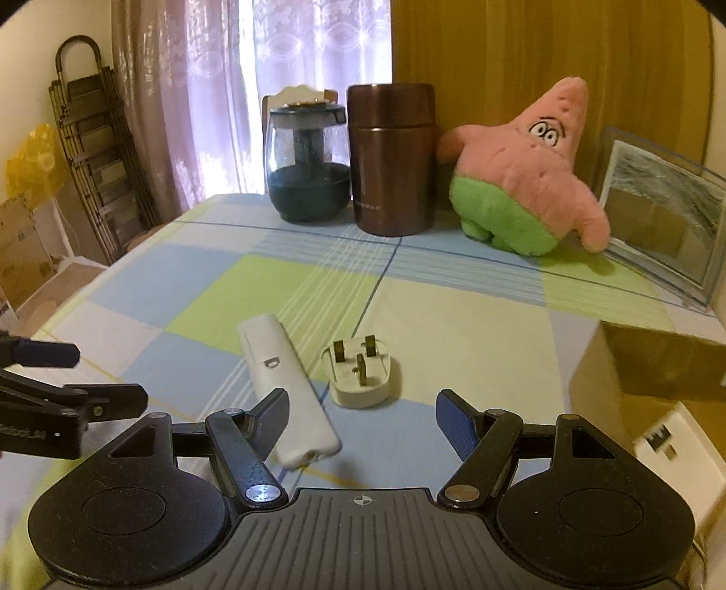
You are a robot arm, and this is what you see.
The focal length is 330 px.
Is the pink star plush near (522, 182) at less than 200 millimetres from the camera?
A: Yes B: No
B

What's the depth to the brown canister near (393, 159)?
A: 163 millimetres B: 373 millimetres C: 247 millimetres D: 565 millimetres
B

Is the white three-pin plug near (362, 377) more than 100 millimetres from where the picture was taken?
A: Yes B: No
A

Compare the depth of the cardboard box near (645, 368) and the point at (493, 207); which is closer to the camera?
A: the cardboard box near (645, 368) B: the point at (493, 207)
A

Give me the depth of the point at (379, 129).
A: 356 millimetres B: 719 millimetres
A

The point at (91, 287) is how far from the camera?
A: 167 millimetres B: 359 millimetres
B

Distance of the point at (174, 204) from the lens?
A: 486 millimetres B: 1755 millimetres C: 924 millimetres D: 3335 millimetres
B

